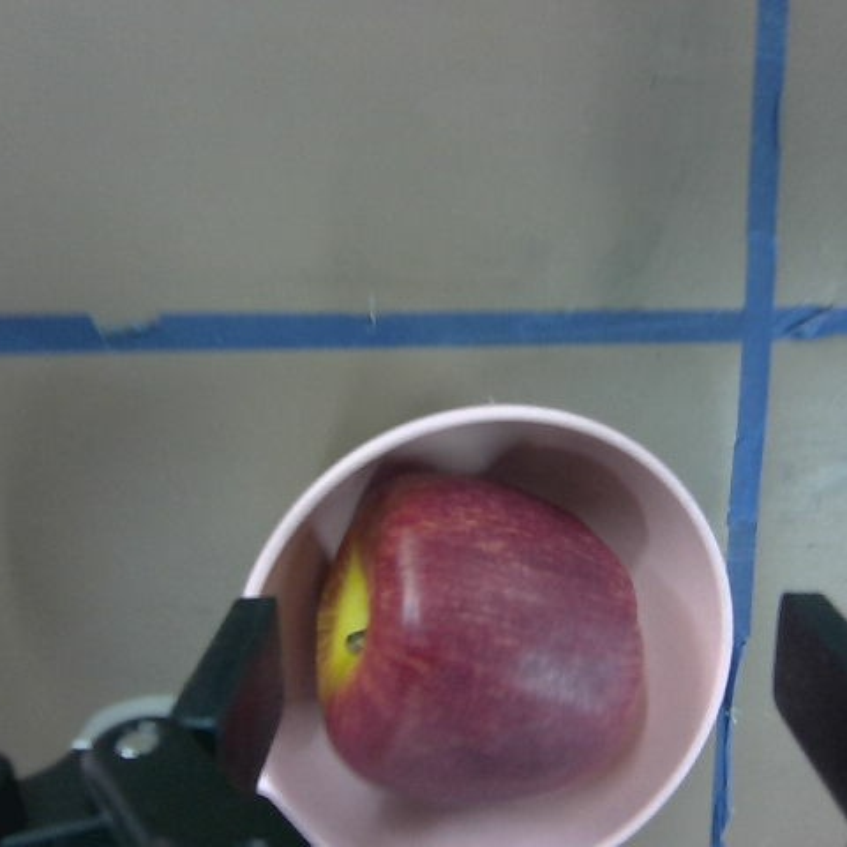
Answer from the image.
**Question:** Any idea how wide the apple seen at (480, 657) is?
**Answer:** roughly 7.5 cm

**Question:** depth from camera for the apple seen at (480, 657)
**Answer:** roughly 17.2 cm

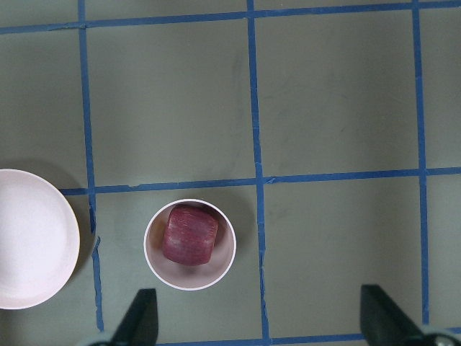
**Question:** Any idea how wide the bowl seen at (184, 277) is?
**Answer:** roughly 12.1 cm

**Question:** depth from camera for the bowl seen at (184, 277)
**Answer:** roughly 45.7 cm

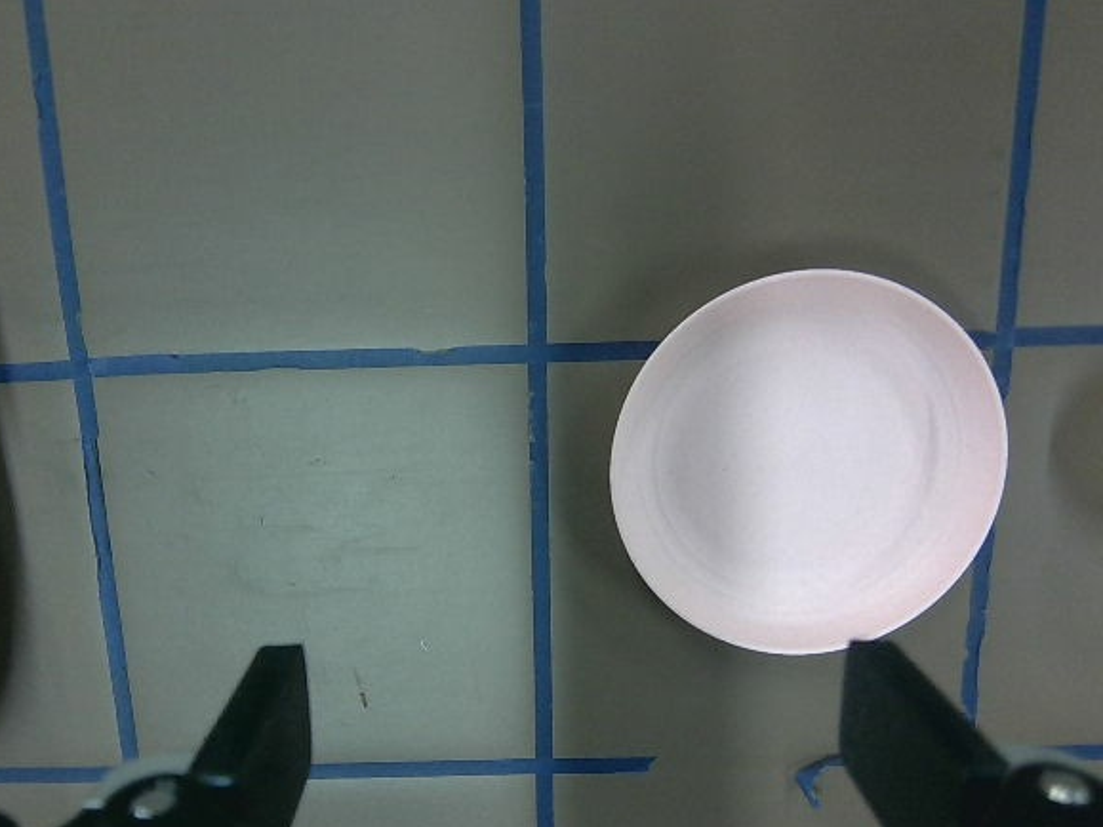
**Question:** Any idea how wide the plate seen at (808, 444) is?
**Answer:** roughly 19.8 cm

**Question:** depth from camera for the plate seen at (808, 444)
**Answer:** roughly 46.7 cm

